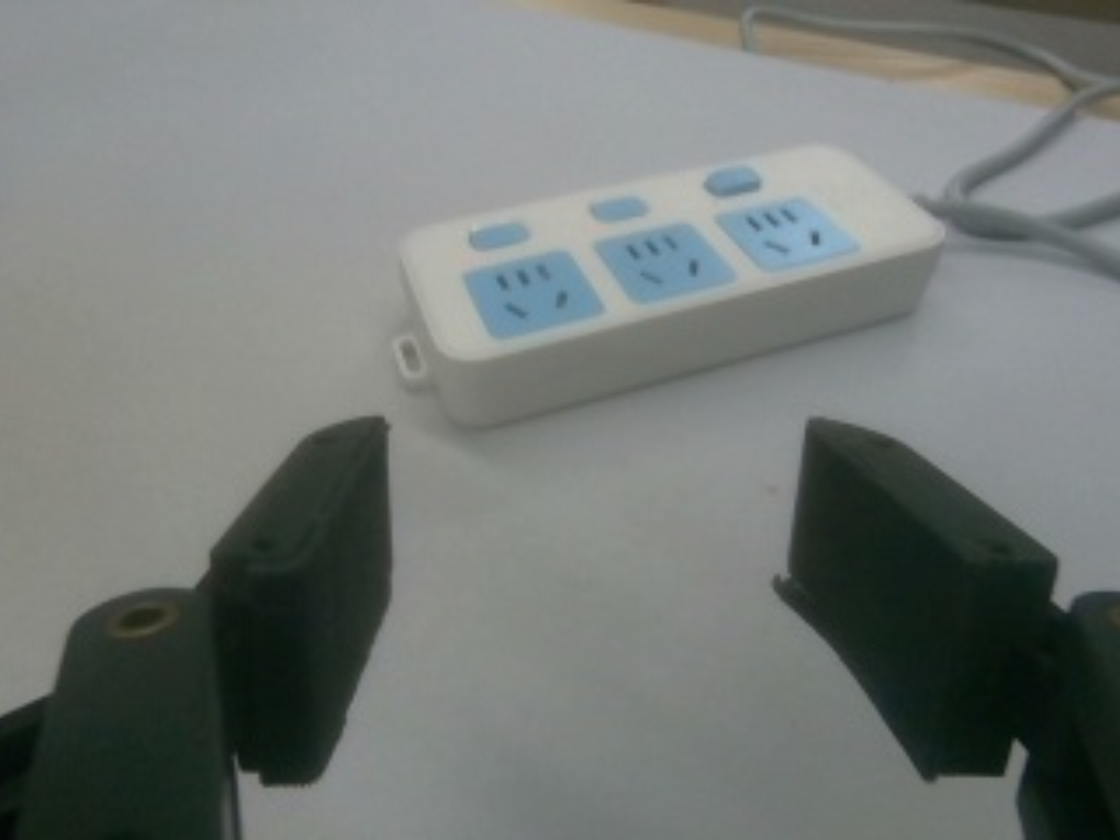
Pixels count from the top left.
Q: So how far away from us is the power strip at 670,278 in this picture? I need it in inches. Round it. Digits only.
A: 9
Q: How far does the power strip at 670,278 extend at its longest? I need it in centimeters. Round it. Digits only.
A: 18
